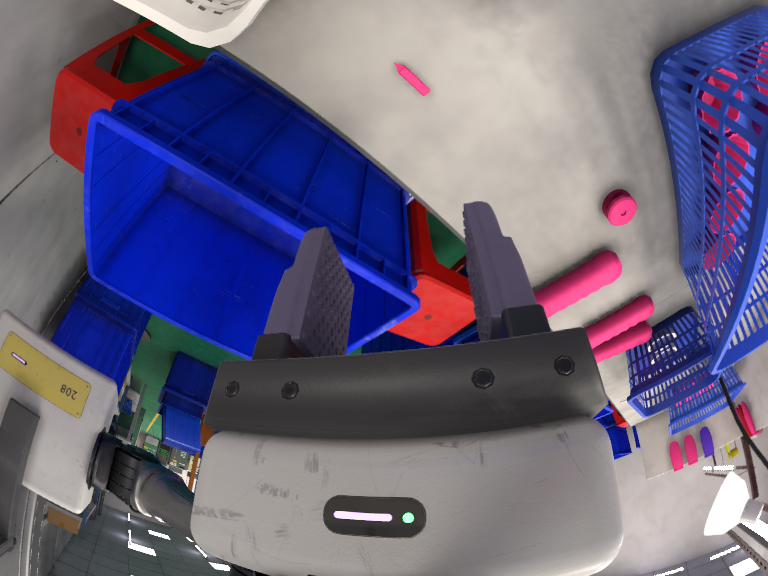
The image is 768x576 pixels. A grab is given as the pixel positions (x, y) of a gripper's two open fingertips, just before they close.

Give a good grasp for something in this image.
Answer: [[597, 221], [635, 187]]

